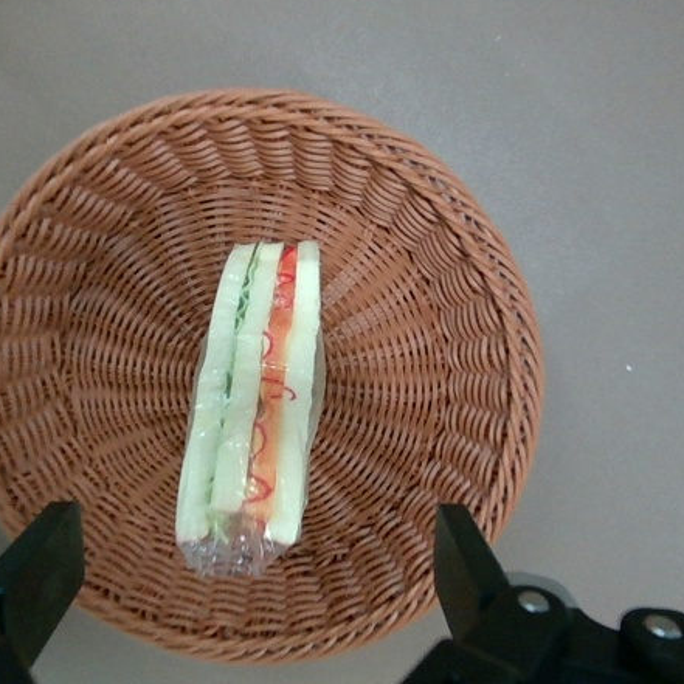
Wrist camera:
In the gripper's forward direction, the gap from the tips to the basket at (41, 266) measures 15.9 cm.
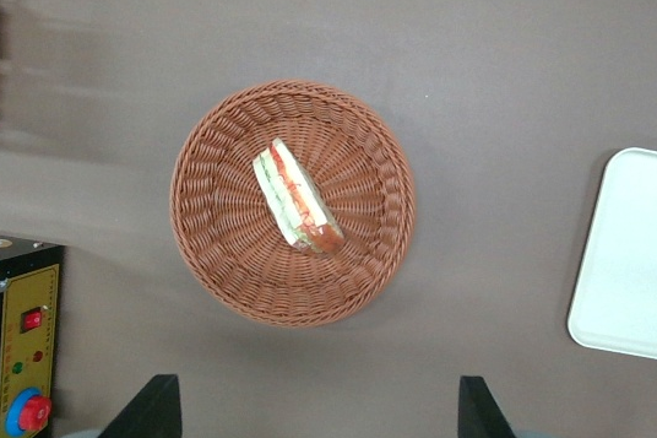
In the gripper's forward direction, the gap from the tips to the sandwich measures 35.8 cm.
